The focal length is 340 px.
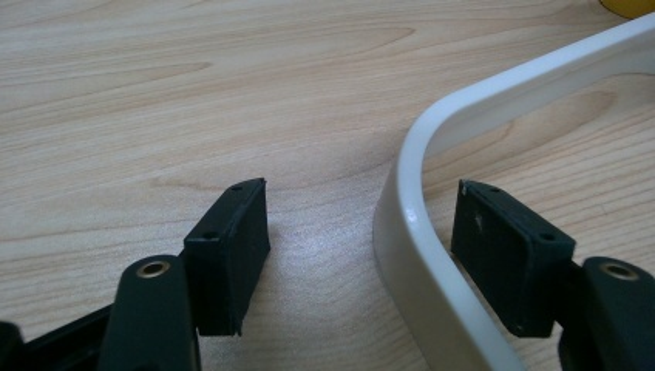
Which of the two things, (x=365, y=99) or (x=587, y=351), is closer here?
(x=587, y=351)

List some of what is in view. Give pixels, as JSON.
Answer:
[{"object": "ring", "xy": [431, 169]}]

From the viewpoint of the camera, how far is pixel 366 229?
4.33 inches

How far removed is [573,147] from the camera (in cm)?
13.0

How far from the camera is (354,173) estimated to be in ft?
0.397

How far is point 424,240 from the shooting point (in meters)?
0.074

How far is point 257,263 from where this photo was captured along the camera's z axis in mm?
82

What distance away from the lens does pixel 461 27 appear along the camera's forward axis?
0.549 ft

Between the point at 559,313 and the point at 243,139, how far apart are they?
0.108 m

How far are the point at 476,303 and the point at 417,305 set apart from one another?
1.9 centimetres

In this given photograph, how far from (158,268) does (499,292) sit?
0.237ft

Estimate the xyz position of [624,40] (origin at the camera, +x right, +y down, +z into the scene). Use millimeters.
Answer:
(102, -50, 114)

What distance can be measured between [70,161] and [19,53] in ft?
0.239

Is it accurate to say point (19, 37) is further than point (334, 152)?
Yes

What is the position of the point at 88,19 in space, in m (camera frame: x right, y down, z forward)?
(-0.117, -0.082, 0.163)

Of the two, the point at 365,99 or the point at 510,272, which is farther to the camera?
the point at 365,99

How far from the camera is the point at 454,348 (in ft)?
0.212

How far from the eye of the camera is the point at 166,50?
15.3cm
